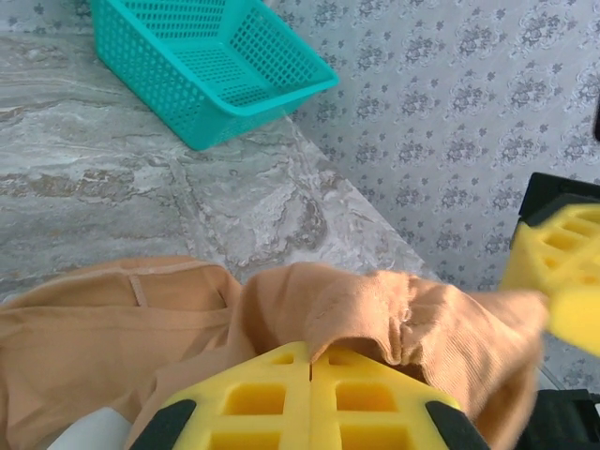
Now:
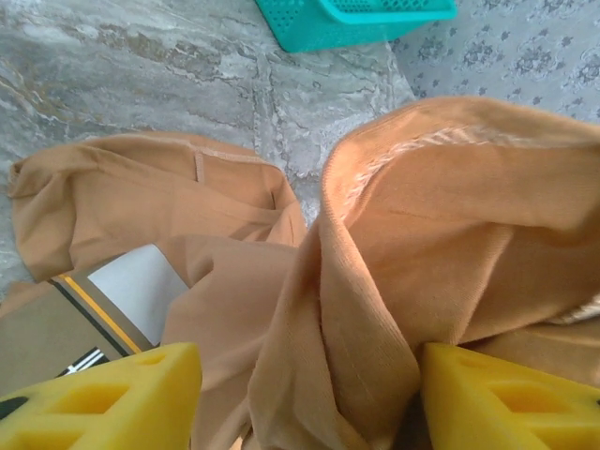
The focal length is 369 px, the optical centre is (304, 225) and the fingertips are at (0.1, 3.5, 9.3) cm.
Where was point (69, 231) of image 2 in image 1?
[2, 413]
